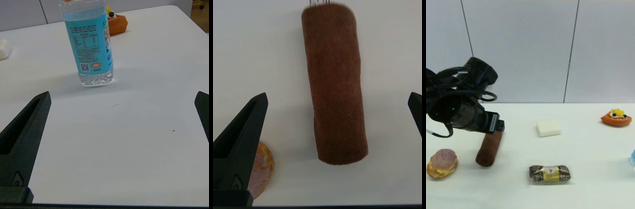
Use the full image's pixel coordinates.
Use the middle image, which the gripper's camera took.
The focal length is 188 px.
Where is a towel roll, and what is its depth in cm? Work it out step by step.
Location: (335, 84)
Edge pixels: (310, 84), (360, 78)
Size in the image = √((360 - 310)² + (84 - 78)²) = 50 px
Actual size ≈ 5.7 cm
Distance = focal length × actual size / size in the image = 188 × 5.7 / 50 = 21.4 cm
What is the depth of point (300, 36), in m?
0.244
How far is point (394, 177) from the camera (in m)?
0.242
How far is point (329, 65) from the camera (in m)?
0.197
